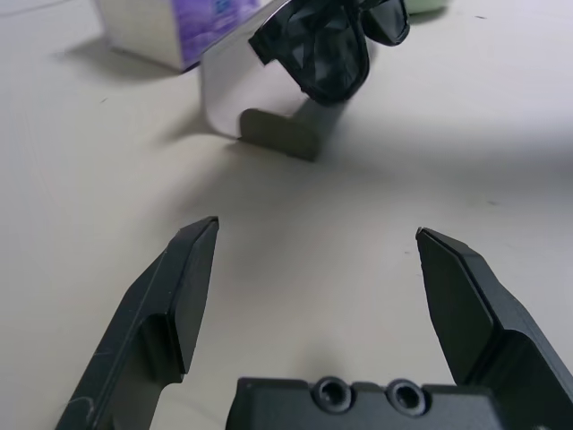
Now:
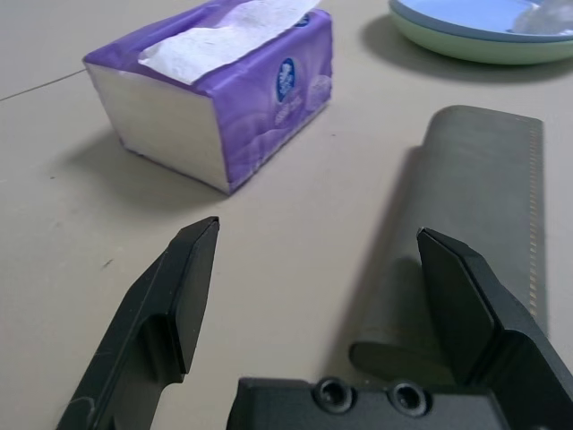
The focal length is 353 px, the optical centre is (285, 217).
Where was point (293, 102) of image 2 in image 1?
[228, 17]
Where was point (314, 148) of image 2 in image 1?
hidden
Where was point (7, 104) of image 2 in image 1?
[12, 17]
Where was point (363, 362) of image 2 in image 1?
[249, 129]
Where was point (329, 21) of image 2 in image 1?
out of view
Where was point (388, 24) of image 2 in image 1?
out of view
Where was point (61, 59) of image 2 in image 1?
out of view
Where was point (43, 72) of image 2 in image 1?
out of view
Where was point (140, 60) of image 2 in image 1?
out of view
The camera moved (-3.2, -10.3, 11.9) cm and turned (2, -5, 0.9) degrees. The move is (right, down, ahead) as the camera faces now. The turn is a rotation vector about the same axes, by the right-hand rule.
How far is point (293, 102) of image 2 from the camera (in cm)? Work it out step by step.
Same point in image 1: (228, 17)
Lens distortion: small
Corrected for the turn = (228, 17) rotated by (-2, 5, -0.9) degrees = (257, 36)
Shift in y = 36 − 102 = -66 px
Pixels from centre = 36 − 217 = -181 px
Depth = (focal length × move down − pixels from centre × move ahead) ÷ shift = (353 × (-10.3) − (-181) × 11.9) ÷ (-66) = (-3635.9 − (-2153.9)) ÷ (-66) = -1482 ÷ (-66) = 22.5 cm
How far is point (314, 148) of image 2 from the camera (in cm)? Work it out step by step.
Same point in image 1: hidden, so can't triangulate
Estimated depth ≈ 23.0 cm
